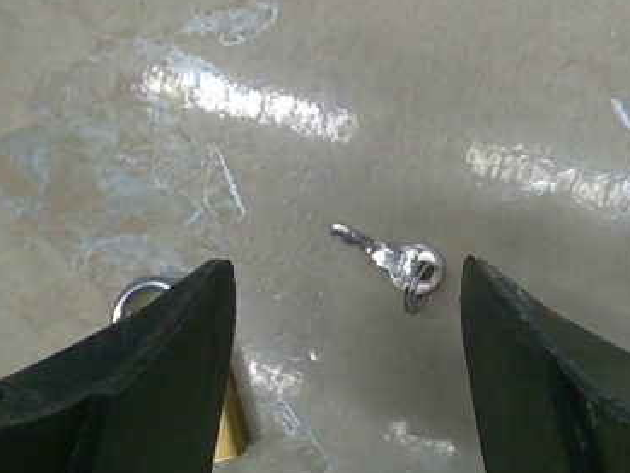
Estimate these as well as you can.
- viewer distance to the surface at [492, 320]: 11.6 centimetres.
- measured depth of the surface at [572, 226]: 17.8 centimetres.
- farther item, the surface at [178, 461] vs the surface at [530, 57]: The surface at [530, 57].
